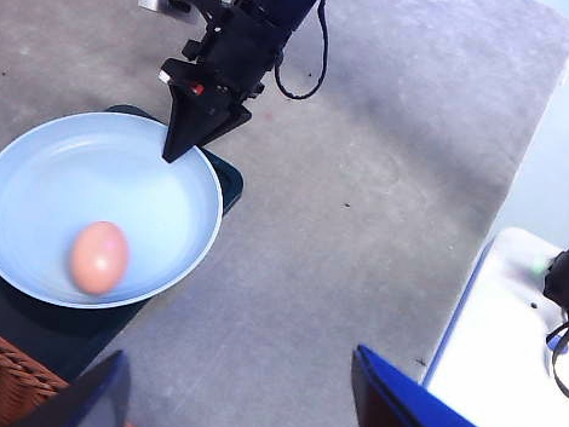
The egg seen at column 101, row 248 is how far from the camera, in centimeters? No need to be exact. Approximately 44 centimeters.
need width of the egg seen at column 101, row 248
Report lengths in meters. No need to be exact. Approximately 0.04 meters.
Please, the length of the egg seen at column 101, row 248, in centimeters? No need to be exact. Approximately 6 centimeters.
